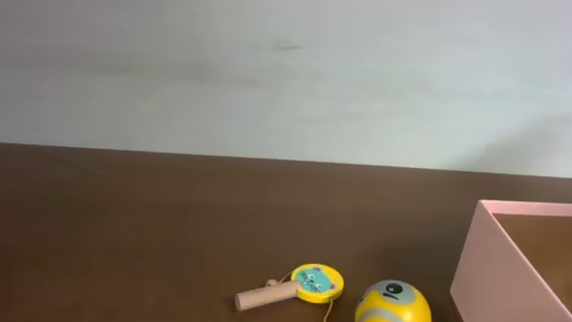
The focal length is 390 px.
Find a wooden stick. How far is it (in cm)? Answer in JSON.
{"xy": [254, 297], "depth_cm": 32.5}
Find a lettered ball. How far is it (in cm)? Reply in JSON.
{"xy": [394, 314], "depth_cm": 27.3}
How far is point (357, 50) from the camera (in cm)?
54.0
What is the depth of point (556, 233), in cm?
34.4
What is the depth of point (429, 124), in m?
0.60
